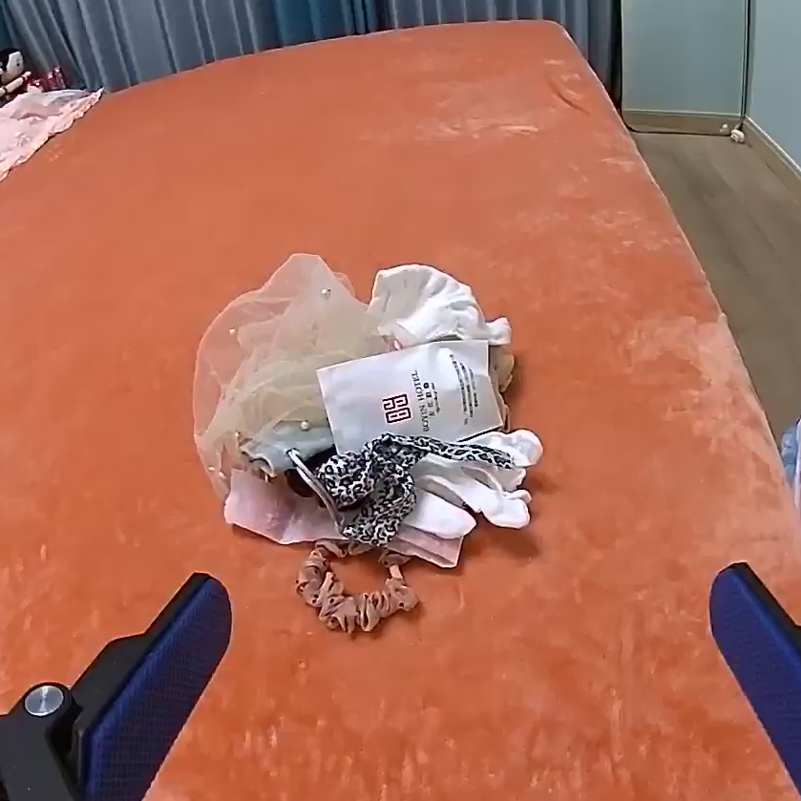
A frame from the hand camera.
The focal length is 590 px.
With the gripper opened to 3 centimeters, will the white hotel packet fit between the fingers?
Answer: no
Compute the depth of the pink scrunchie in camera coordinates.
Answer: 34.3 centimeters
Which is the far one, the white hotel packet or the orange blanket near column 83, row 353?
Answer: the orange blanket
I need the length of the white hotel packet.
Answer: 10.8 centimeters
